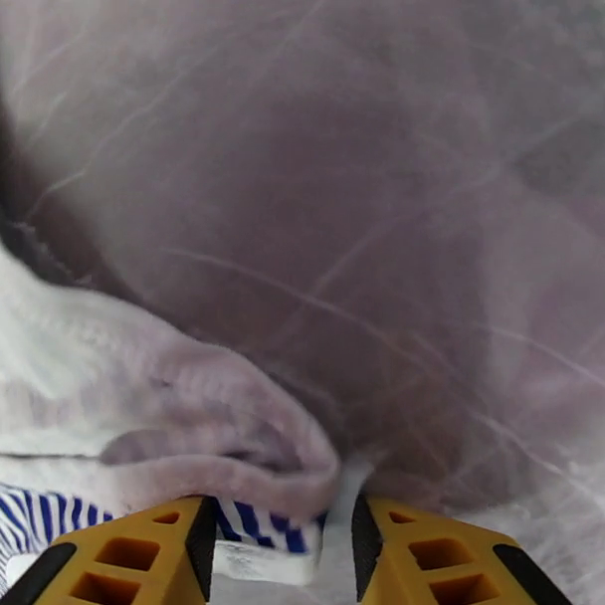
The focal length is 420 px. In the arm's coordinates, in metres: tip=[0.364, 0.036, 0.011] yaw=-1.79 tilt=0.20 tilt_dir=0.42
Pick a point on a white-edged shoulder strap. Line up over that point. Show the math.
White-edged shoulder strap: pixel (261, 478)
Going straight down, the gripper lands at: (292, 513)
Gap right in the image ~ -0.007 m
Gap up in the image ~ 0.012 m
Image right, in the arm's axes = (cos(yaw), sin(yaw)) = (cos(-1.79), sin(-1.79)) = (-0.217, -0.976)
Image up, in the arm's axes = (-sin(yaw), cos(yaw)) = (0.976, -0.217)
Move = gap right * image right + gap up * image up = -0.007 * (-0.217, -0.976) + 0.012 * (0.976, -0.217) = (0.013, 0.004) m
Target = tip + move = (0.364, 0.036) + (0.013, 0.004) = (0.377, 0.040) m
Distance to move = sqrt(0.013**2 + 0.004**2) = 0.014 m
Lined up already (within 0.02 m)? 0.014 < 0.02, so yes
